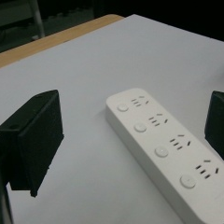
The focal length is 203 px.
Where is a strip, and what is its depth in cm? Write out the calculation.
Pixel: (174, 149)
Endpoints: (148, 175), (194, 137)
Apparent size = sqrt((194 - 148)^2 + (175 - 137)^2) = 60 px
Real size: about 7.2 cm
Depth = focal length * real size / apparent size = 203 * 7.2 / 60 = 24.4 cm
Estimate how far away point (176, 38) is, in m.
0.53
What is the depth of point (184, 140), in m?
0.24
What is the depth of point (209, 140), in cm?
10.8
